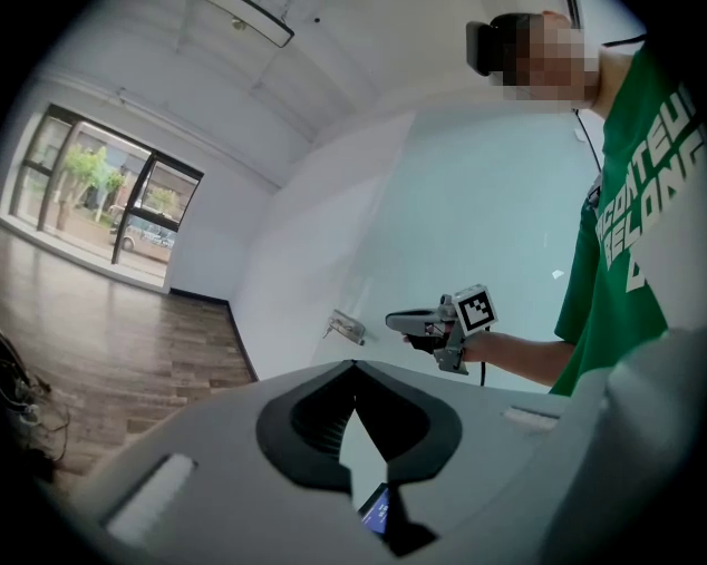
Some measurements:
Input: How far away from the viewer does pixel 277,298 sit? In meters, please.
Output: 1.252 meters
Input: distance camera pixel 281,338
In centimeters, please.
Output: 107.9 centimeters
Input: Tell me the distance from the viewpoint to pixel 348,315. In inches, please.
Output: 26.7 inches
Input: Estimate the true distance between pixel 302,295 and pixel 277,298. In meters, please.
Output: 0.360 meters
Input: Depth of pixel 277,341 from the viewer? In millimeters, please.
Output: 1110 millimeters
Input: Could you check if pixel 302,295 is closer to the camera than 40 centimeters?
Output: no
